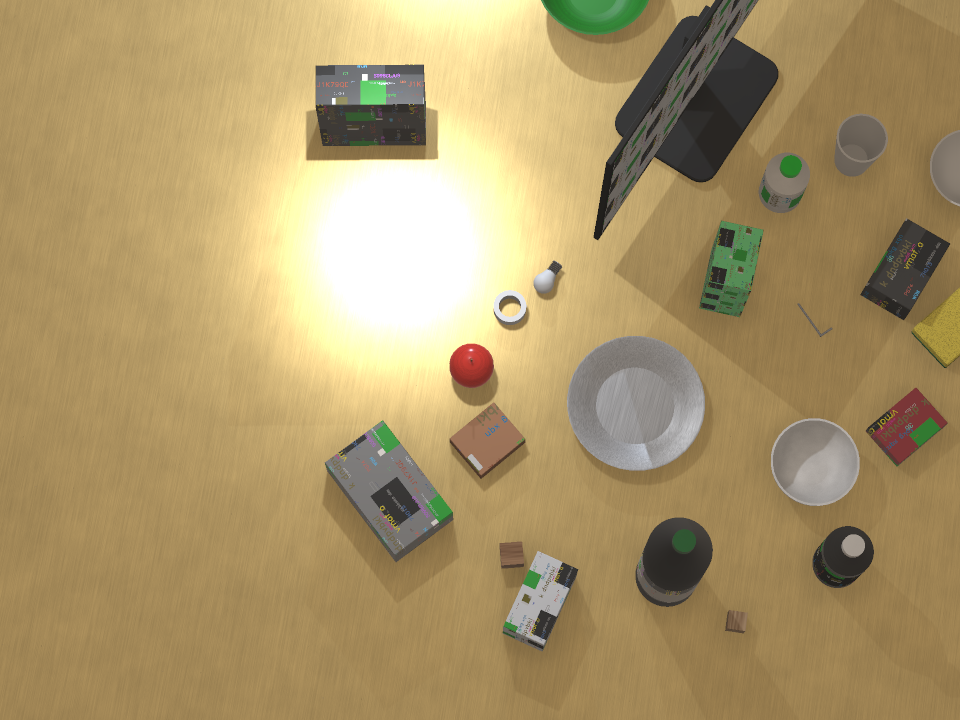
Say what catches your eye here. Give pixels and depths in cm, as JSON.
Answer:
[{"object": "plate", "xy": [636, 403], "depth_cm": 362.5}]

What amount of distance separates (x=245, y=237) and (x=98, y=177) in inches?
9.28

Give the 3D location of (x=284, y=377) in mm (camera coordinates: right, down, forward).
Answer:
(-281, 25, 3636)

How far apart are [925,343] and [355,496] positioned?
849 millimetres

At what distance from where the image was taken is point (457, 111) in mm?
3729

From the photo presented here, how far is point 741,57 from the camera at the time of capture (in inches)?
147.23

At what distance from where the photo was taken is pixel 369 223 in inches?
145.25

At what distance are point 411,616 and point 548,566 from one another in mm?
215

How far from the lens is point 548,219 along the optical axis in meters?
3.692

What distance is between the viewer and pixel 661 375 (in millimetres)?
3633

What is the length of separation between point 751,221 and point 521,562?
0.611 metres

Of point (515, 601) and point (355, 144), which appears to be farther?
point (355, 144)

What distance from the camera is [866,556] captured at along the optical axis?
3.447 m

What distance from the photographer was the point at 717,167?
12.140 ft

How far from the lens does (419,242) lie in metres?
3.683

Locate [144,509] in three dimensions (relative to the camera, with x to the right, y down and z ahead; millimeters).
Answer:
(-477, 213, 3591)
